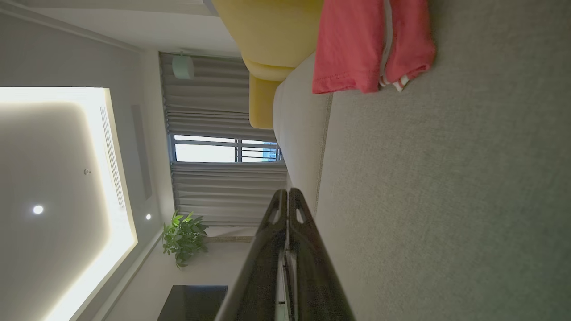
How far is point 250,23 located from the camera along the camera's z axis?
0.598 m

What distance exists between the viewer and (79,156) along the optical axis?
90.76 inches

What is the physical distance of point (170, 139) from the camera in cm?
369.0

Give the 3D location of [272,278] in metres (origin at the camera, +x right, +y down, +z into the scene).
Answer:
(-0.004, 0.029, 0.063)

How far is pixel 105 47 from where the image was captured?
2.466 metres

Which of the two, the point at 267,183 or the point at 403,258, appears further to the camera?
the point at 267,183

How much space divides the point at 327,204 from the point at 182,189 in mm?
4110

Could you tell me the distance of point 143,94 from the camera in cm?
328.2

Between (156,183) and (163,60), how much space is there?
6.454ft

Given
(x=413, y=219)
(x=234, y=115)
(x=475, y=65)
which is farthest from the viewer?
(x=234, y=115)

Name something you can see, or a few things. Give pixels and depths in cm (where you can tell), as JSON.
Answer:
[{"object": "potted plant", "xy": [185, 239], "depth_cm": 326.7}, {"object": "curtained window", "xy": [223, 154]}]

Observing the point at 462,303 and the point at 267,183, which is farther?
the point at 267,183

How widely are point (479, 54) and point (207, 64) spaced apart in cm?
376.6

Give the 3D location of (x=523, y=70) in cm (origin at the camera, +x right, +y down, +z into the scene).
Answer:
(11.2, -5.1, 9.7)

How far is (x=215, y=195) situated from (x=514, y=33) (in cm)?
421.7

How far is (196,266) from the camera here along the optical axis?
3.242 meters

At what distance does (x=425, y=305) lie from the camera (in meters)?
0.148

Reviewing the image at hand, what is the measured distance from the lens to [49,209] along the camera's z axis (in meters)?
1.838
